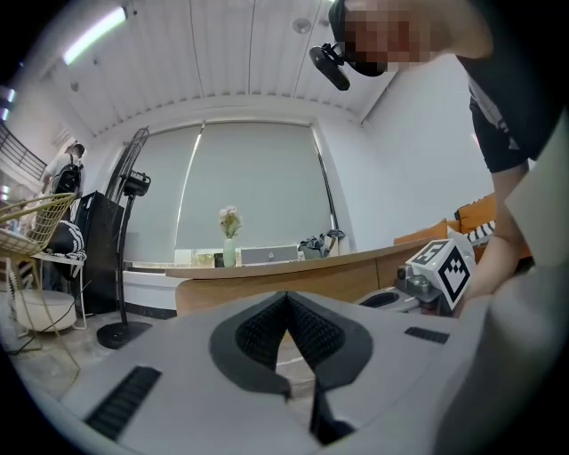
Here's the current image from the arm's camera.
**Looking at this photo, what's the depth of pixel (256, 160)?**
~1.53 meters

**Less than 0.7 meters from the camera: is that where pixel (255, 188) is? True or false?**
False

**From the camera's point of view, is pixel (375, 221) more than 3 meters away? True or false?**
False

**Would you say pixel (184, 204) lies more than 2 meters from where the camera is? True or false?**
False

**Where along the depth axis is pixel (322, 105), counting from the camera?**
~1.75 meters

